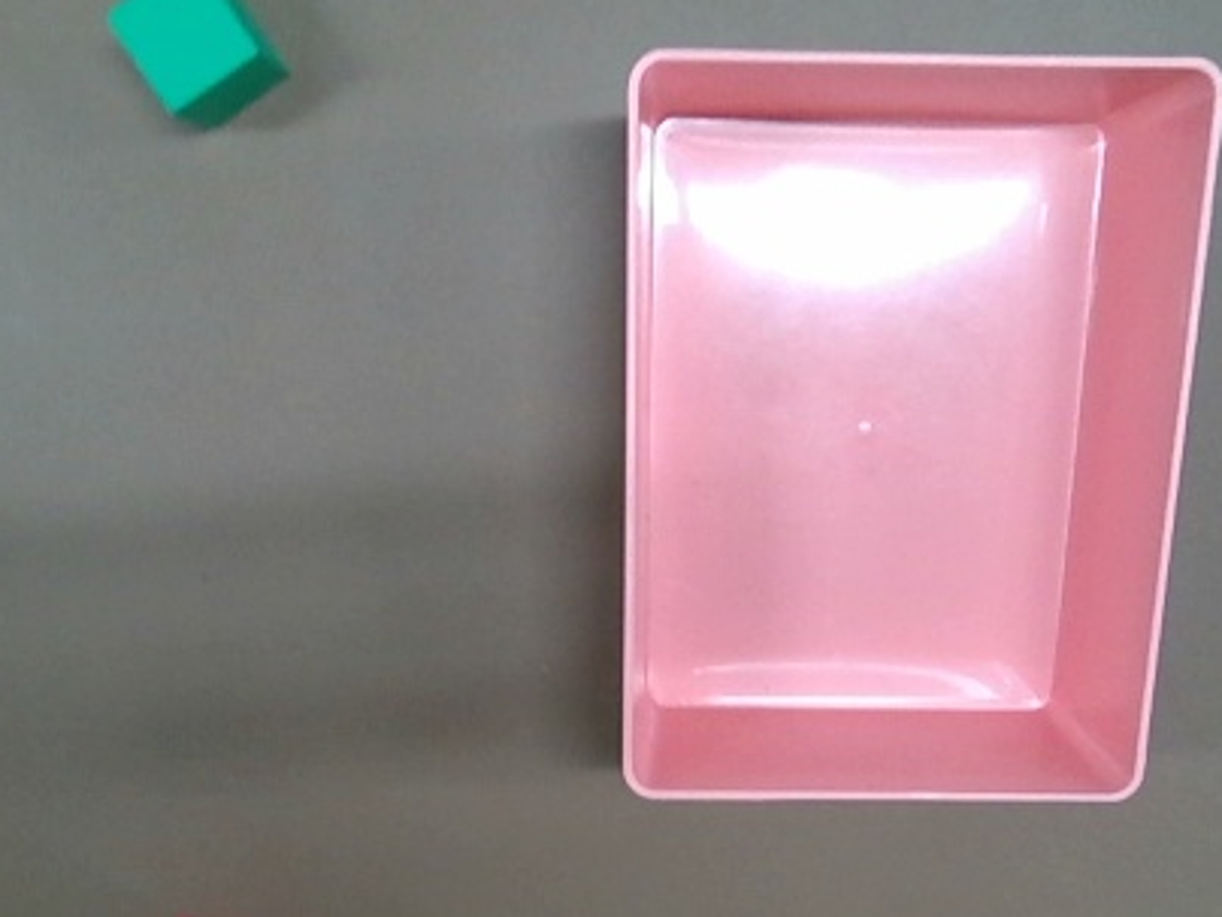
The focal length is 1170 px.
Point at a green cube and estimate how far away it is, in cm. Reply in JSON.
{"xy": [189, 31], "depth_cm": 50.7}
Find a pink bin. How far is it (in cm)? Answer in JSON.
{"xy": [914, 270], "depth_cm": 57.8}
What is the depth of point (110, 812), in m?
0.654
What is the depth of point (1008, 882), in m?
0.664
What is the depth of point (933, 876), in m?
0.664
